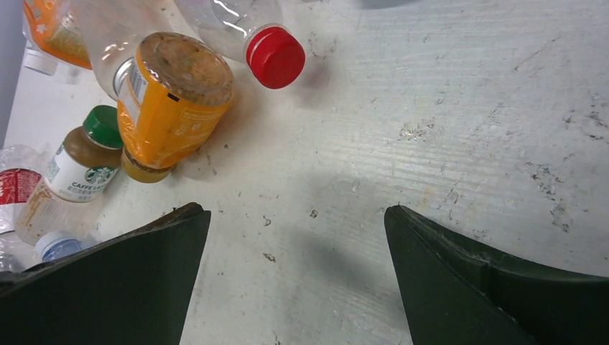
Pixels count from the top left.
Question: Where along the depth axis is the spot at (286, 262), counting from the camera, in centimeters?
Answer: About 20.1 cm from the camera.

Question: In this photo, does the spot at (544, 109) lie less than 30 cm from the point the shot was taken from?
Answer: Yep.

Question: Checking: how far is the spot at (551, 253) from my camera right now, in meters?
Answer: 0.132 m.

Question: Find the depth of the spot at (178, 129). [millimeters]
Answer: Somewhere near 196 mm.

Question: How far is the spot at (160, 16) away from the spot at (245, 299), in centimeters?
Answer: Just about 23.6 cm.

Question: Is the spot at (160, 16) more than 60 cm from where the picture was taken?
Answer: Nope.

